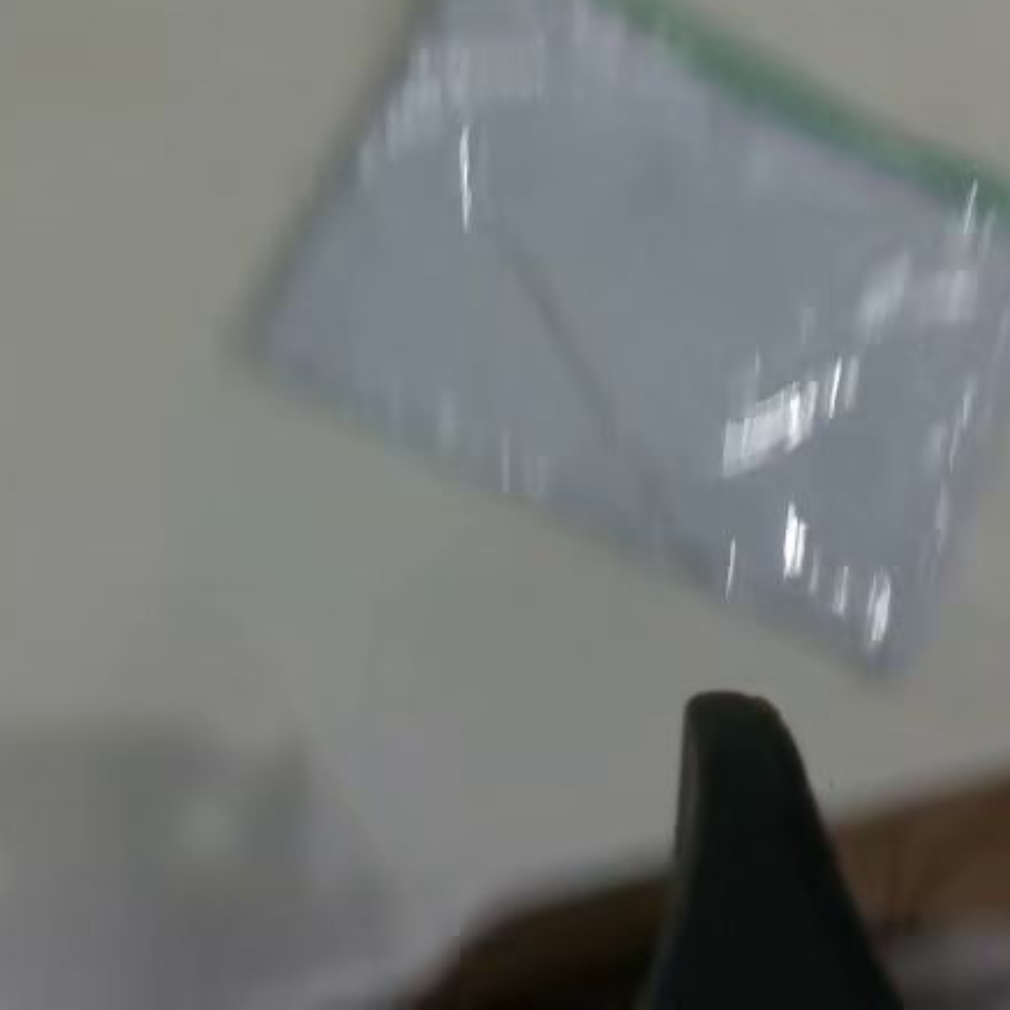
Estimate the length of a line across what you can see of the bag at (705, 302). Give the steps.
Real span: about 32.1 cm
Endpoints: (349, 120), (988, 447)
Span in pixels = sqrt((988 - 349)^2 + (447 - 120)^2) = 718 px
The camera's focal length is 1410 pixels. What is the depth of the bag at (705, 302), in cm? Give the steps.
Distance = focal length * real span / span in pixels = 1410 * 32.1 / 718 = 63.0 cm
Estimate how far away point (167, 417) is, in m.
0.569
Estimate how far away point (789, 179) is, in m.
0.649
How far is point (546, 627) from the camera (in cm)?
58.5
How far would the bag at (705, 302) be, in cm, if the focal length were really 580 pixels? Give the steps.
Distance = focal length * real span / span in pixels = 580 * 32.1 / 718 = 25.9 cm
